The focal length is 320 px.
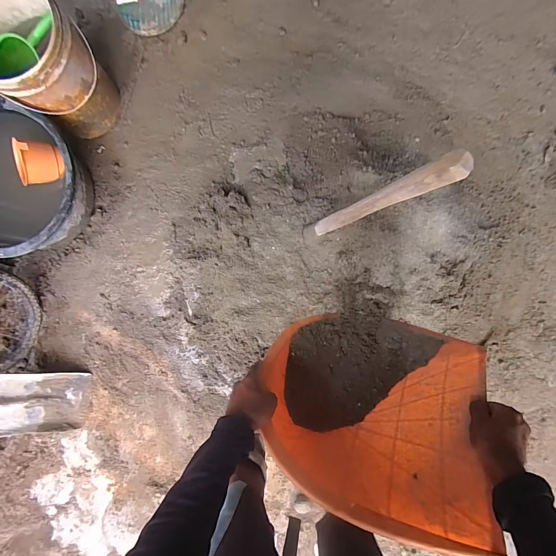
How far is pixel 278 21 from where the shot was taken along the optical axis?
130.2 centimetres

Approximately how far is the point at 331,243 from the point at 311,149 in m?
0.382

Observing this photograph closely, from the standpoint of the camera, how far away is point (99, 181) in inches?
53.09

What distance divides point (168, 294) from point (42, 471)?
92.6cm

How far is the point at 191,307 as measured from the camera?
1.266 meters

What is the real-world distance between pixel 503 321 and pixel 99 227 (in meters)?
1.594

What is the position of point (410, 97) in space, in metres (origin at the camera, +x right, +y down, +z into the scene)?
(0.486, -0.660, 1.251)

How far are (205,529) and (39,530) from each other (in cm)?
150.0

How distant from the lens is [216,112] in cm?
131.1

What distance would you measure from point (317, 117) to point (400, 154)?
342mm

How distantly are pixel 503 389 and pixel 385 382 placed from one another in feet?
2.703

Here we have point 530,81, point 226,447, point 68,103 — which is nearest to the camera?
point 226,447

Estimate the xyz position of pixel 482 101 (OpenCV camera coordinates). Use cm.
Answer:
(74.8, -64.1, 125.0)

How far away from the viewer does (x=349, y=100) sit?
125.9 cm

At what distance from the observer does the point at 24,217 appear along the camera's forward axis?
4.268 ft

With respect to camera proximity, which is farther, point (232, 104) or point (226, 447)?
point (232, 104)

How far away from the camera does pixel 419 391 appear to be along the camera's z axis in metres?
0.615

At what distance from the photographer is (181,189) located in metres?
1.294

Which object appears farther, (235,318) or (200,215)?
(200,215)

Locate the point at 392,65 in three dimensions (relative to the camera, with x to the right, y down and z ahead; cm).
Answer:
(41.9, -77.5, 125.8)

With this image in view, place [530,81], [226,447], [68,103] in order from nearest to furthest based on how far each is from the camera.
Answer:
1. [226,447]
2. [68,103]
3. [530,81]

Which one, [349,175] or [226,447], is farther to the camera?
[349,175]

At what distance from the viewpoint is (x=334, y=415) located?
63.2 centimetres
